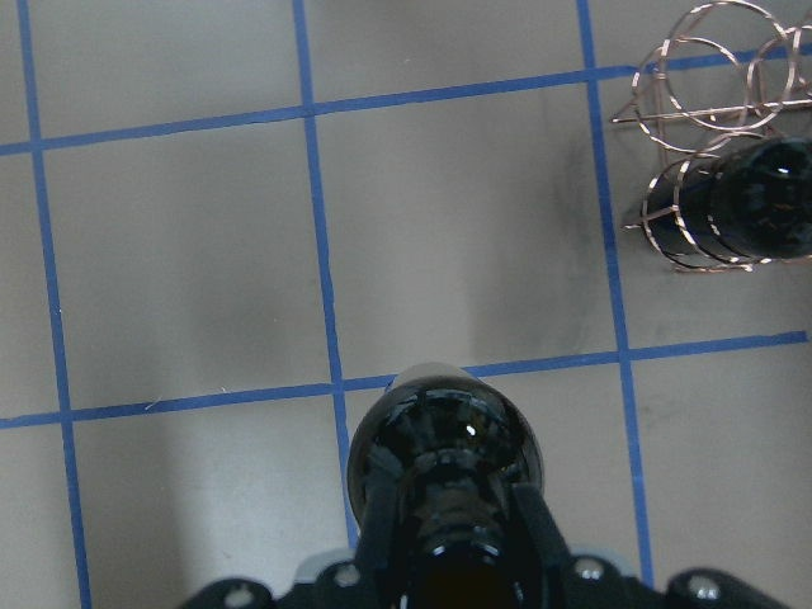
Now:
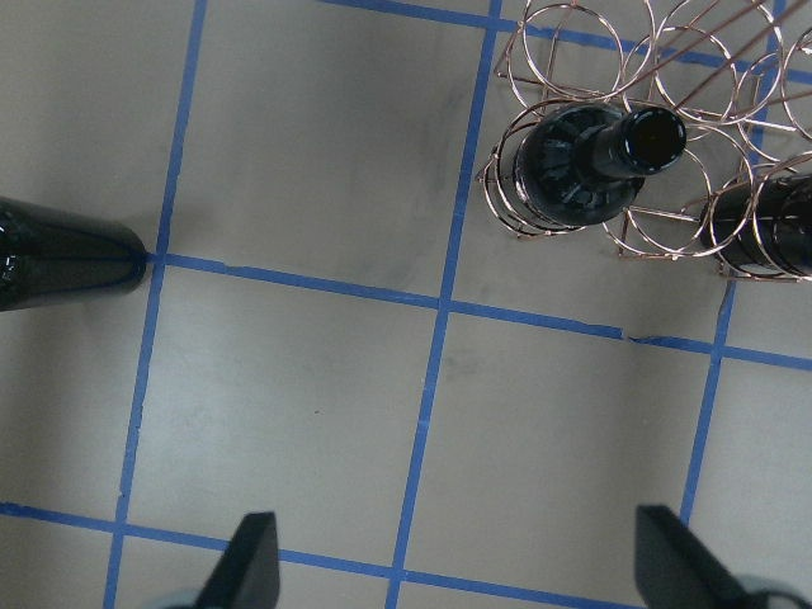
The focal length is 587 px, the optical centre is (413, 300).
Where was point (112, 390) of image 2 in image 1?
[323, 528]
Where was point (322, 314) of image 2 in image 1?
[507, 397]
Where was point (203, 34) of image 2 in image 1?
[321, 165]
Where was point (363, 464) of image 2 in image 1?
[589, 535]
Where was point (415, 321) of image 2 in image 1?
[600, 380]
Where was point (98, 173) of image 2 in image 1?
[256, 323]
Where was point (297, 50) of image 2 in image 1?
[413, 154]
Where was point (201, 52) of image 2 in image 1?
[323, 183]
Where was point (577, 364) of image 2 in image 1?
[773, 377]
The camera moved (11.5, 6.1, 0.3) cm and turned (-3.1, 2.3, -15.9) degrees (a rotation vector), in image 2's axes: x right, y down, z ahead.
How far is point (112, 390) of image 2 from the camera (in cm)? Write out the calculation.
Same point in image 1: (323, 528)
Lens distortion: small
With the camera's turn undone = (323, 528) rotated by (3.1, -2.3, 15.9) degrees = (247, 458)
Parallax in x = 247 - 112 = 135 px
Pixels from centre = 247 - 413 = -166 px
Depth = (focal length · move right - pixels from centre · move ahead) / parallax = (587 · 11.5 - (-166) · 0.3) / 135 = (6750.5 - (-49.8)) / 135 = 6800.3 / 135 = 50.4 cm
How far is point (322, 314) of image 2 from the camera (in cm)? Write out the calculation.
Same point in image 1: (507, 397)
Lens distortion: small
With the camera's turn undone = (507, 397) rotated by (3.1, -2.3, 15.9) degrees = (457, 383)
Parallax in x = 457 - 322 = 135 px
Pixels from centre = 457 - 413 = 44 px
Depth = (focal length · move right - pixels from centre · move ahead) / parallax = (587 · 11.5 - 44 · 0.3) / 135 = (6750.5 - 13.2) / 135 = 6737.3 / 135 = 49.9 cm
